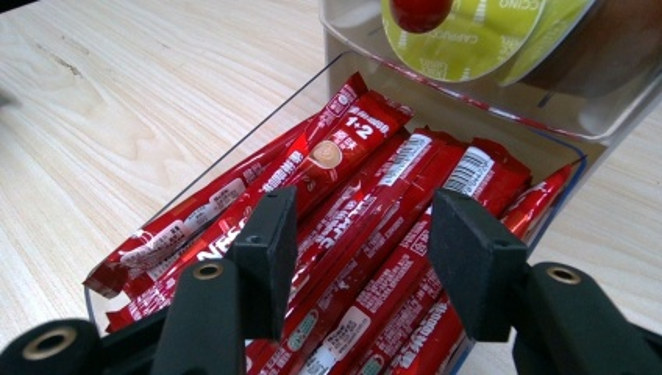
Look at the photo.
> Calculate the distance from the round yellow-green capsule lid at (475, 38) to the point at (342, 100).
My estimate is 68 millimeters.
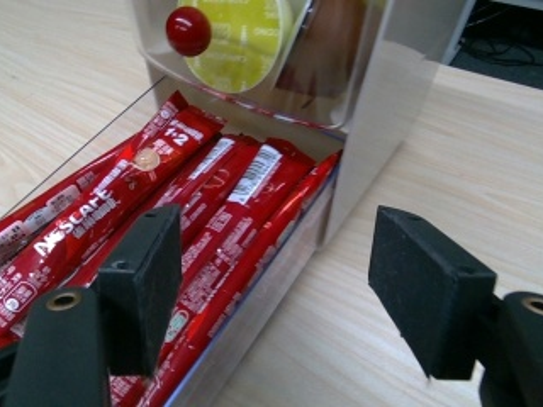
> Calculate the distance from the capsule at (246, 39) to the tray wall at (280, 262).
My estimate is 95 millimeters.
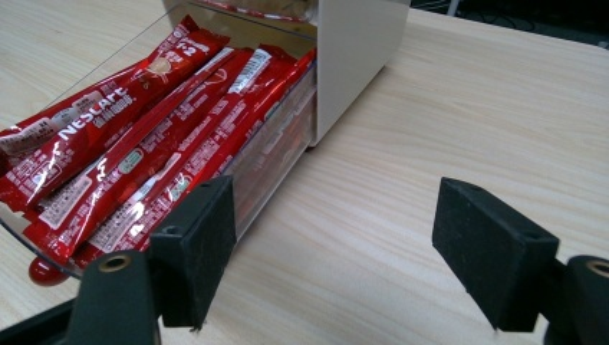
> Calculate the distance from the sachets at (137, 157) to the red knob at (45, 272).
My estimate is 70 millimeters.
